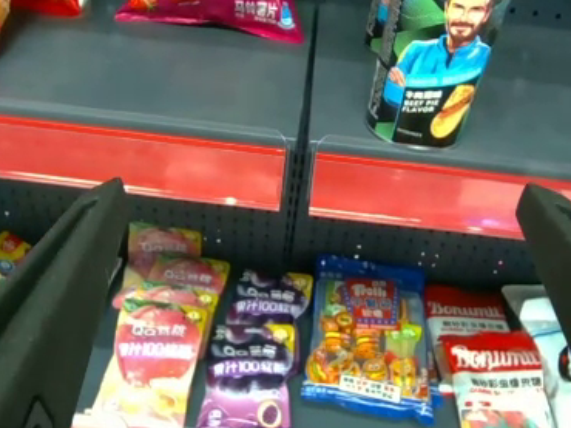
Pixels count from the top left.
[request] For the candy bags, is its width over 40 cm? Yes or no?
[reply] no
[request] Depth to the candy bags, please. Give it in cm.
[reply] It's 65.9 cm away.
